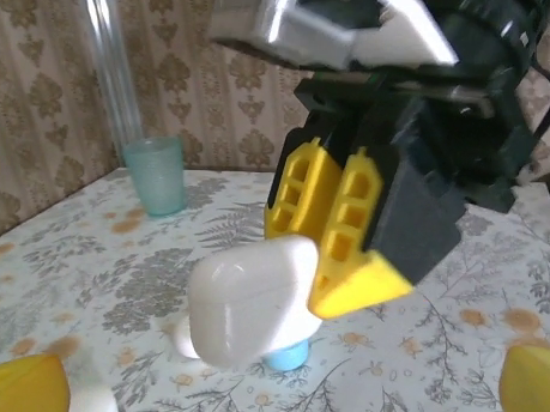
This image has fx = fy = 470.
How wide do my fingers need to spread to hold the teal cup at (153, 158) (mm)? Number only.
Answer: 67
